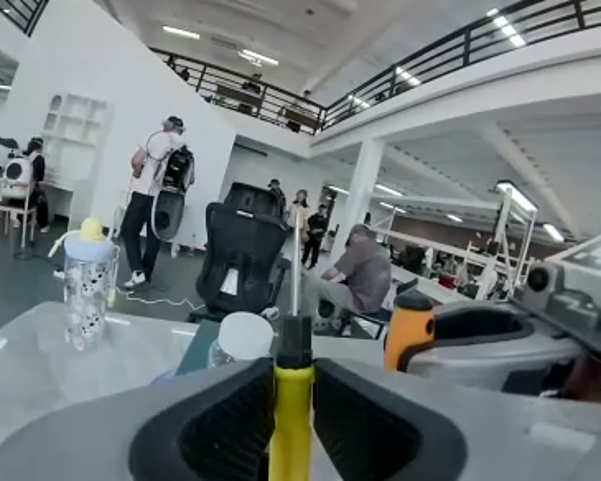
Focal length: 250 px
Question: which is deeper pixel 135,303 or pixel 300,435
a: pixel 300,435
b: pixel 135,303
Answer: b

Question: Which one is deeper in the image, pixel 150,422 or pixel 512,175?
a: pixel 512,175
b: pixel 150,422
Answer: a

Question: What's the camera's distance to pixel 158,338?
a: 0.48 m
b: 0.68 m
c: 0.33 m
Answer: a

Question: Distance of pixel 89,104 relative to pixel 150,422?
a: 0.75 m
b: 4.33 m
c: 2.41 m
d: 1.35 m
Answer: b

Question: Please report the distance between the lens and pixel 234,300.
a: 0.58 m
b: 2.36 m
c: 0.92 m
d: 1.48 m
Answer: d

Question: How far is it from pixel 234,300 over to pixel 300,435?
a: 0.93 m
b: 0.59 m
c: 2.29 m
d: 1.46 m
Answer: d

